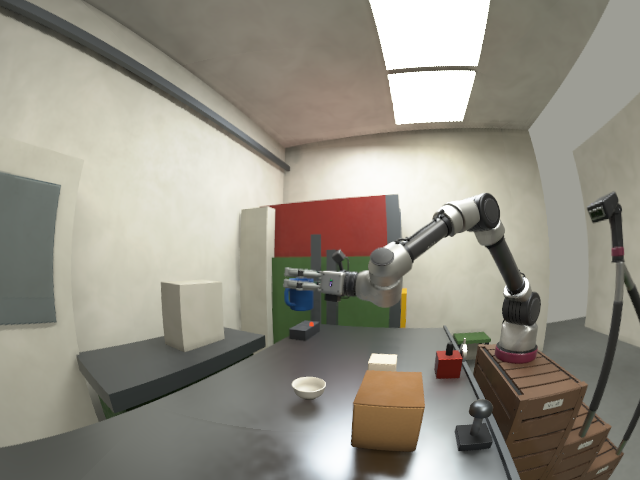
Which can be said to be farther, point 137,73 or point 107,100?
point 137,73

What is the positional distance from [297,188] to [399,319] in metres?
2.206

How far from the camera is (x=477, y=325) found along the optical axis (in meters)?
2.392

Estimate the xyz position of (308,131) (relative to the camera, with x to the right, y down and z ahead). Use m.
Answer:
(-0.152, -1.431, 3.022)

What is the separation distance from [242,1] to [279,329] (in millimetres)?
2832

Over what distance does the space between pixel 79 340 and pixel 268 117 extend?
2.840 meters

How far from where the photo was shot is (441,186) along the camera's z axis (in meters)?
2.691

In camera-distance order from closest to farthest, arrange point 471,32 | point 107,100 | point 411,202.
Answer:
point 107,100
point 471,32
point 411,202

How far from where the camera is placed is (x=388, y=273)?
50.1cm

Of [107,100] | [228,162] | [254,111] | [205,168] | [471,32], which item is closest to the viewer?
[107,100]

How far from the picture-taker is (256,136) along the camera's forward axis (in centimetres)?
277.9

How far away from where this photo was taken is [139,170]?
136.0 cm

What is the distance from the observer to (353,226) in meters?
2.221

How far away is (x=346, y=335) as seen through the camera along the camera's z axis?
134.5cm

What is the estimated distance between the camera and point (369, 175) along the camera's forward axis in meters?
3.020

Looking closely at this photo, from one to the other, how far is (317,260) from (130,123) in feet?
5.605

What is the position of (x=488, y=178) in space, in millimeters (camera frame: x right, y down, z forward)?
(2086, -761, 2477)

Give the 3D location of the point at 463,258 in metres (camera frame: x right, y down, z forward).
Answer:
(1.683, 0.217, 2.538)

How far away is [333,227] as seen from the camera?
7.503 feet

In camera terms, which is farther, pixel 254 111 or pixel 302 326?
pixel 254 111

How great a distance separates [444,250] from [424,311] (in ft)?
2.486

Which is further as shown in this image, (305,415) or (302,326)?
(302,326)

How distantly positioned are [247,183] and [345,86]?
1.486 meters
